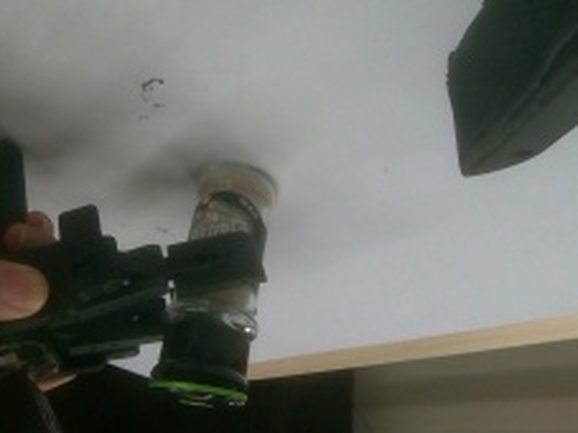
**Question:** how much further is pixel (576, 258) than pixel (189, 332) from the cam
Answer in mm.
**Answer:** 89 millimetres

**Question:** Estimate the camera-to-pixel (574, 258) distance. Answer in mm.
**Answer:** 317 millimetres

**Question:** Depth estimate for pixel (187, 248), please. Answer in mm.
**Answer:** 228 millimetres

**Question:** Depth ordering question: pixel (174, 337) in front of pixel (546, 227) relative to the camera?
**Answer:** yes

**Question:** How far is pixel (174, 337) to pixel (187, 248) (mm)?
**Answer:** 37 millimetres

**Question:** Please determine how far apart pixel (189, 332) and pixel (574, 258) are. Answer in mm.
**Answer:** 220 millimetres

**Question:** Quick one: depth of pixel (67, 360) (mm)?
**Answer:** 250 millimetres

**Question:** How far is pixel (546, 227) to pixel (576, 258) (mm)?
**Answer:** 40 millimetres

